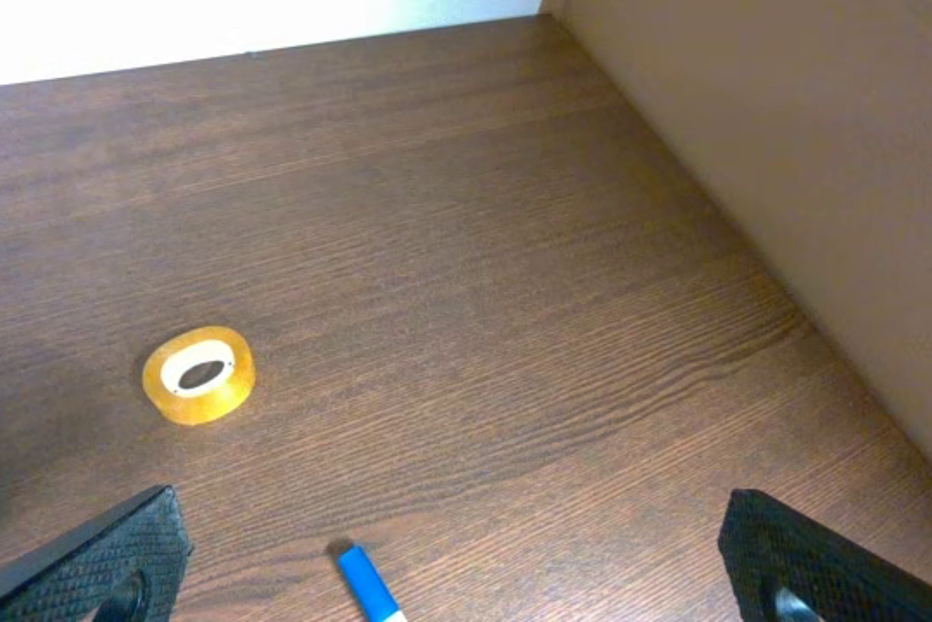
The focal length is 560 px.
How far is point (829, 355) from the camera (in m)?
0.427
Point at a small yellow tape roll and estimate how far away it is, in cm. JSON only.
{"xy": [199, 368], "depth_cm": 33.5}
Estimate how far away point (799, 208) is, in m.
0.430
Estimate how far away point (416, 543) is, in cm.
30.6
